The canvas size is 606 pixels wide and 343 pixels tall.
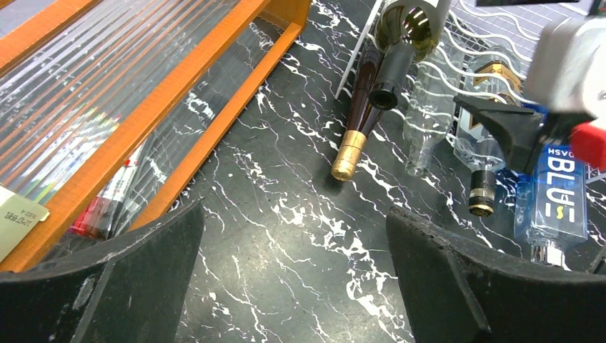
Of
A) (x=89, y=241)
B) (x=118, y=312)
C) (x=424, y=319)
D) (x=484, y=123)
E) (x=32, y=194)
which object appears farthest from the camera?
(x=89, y=241)

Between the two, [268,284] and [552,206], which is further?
[552,206]

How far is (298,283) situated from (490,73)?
16.11 inches

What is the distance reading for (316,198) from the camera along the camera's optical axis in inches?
16.09

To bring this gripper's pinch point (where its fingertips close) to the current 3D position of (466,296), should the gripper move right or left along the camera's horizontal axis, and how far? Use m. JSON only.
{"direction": "right", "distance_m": 0.046}

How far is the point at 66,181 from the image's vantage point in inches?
8.27

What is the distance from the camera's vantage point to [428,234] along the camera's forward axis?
103mm

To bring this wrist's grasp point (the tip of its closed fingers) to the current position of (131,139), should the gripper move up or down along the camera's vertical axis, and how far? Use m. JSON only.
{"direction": "up", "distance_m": 0.044}

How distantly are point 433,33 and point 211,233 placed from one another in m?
0.34

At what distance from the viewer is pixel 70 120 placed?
0.766 feet

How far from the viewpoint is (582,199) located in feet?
1.26

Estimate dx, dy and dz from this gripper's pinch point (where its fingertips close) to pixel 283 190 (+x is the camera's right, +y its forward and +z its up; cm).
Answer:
(-1.6, 25.5, -0.3)

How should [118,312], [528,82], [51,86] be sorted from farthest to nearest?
[51,86]
[528,82]
[118,312]

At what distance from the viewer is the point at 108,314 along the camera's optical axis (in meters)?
0.08

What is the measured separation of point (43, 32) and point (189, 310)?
0.960ft

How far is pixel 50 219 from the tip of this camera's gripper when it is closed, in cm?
16.5

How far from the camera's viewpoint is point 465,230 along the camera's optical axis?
1.408 ft

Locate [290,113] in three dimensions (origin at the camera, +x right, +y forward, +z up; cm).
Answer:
(-1.0, 45.4, 8.9)

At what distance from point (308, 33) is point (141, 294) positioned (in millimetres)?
519

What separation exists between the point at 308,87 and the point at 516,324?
45.0cm

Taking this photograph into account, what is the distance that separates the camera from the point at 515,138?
22.7 cm

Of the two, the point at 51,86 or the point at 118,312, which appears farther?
the point at 51,86

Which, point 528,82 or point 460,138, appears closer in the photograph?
point 528,82

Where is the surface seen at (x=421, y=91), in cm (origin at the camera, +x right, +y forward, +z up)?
(18.1, 44.8, 12.1)

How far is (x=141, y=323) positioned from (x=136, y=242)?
2.4 cm

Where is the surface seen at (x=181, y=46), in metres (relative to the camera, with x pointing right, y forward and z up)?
(-0.106, 0.282, 0.118)

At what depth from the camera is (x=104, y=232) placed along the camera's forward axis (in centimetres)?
31.8
